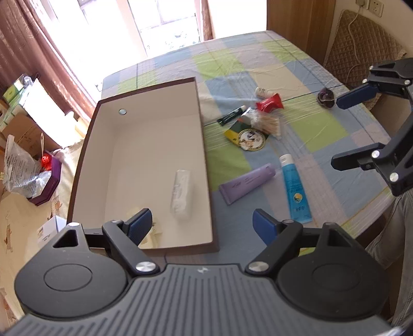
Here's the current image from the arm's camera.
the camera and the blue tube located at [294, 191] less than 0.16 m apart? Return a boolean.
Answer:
false
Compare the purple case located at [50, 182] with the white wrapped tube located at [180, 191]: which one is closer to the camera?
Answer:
the white wrapped tube
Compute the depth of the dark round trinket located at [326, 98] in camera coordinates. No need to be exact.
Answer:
about 0.43 m
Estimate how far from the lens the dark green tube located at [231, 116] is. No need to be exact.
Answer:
about 0.47 m
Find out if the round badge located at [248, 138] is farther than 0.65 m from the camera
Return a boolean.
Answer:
false
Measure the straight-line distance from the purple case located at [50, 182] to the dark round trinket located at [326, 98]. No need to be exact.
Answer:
about 1.21 m
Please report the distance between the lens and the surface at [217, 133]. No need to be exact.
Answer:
about 0.46 m
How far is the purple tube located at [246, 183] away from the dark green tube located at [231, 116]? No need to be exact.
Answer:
about 0.19 m
